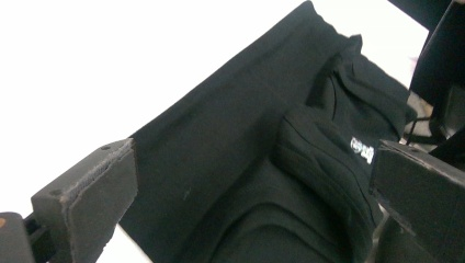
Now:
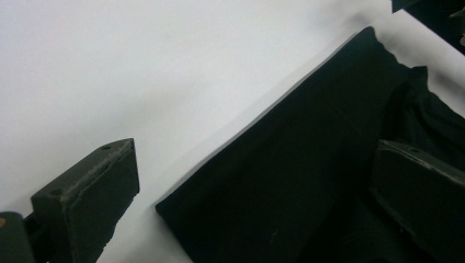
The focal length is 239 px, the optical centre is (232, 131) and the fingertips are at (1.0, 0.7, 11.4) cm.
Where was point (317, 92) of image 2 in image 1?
[243, 69]
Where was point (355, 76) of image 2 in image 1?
[286, 49]
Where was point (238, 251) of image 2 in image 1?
[154, 207]
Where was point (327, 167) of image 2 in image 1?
[246, 134]
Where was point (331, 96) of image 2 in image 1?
[258, 71]
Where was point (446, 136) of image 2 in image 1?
[364, 98]
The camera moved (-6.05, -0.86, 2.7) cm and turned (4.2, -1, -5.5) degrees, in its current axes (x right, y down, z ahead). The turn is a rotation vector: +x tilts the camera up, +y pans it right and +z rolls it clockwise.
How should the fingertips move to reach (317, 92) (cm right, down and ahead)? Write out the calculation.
Match in image 1: (243, 69)
Lens distortion: small
Without the rotation = (243, 69) rotated by (-4.2, 1, 5.5) degrees = (252, 89)
Disparity in x = 252 - 317 = -65 px
Pixels from centre = 252 - 232 = 20 px
Depth = (focal length · move right - pixels from centre · move ahead) / disparity = (239 · (-6.05) - 20 · 2.7) / (-65) = (-1445.95 - 54) / (-65) = -1499.95 / (-65) = 23.1 cm
Right of the camera = (x - centre x) · depth / focal length = (317 - 232) · 23.1 / 239 = 8.2 cm
Down from the camera = (y - centre y) · depth / focal length = (92 - 131) · 23.1 / 239 = -3.8 cm
Offset = (right, down, depth) - fingertips = (8.2, -3.8, 23.1) - (1.0, 0.7, 11.4) = (7.2, -4.5, 11.7) cm
Is that point where the fingertips would close? no
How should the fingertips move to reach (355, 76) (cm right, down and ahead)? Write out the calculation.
Match in image 1: (286, 49)
Lens distortion: small
Without the rotation = (286, 49) rotated by (-4.2, 1, 5.5) degrees = (296, 73)
Disparity in x = 296 - 355 = -59 px
Pixels from centre = 296 - 232 = 64 px
Depth = (focal length · move right - pixels from centre · move ahead) / disparity = (239 · (-6.05) - 64 · 2.7) / (-59) = (-1445.95 - 172.8) / (-59) = -1618.75 / (-59) = 27.4 cm
Right of the camera ≈ 14.2 cm
Down from the camera ≈ -6.5 cm
Offset = (right, down, depth) - fingertips = (14.2, -6.5, 27.4) - (1.0, 0.7, 11.4) = (13.2, -7.2, 16.0) cm
Is that point where the fingertips would close? no
